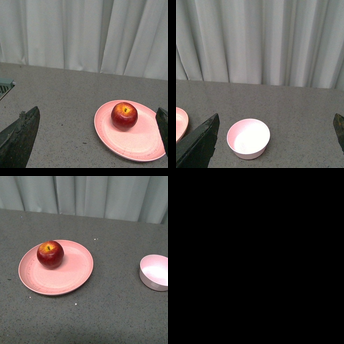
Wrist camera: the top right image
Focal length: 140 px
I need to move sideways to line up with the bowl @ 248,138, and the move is 2.0 in to the left.
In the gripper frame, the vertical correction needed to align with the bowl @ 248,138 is 11.6 in down.
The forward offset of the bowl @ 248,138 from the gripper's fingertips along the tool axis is 8.7 in.
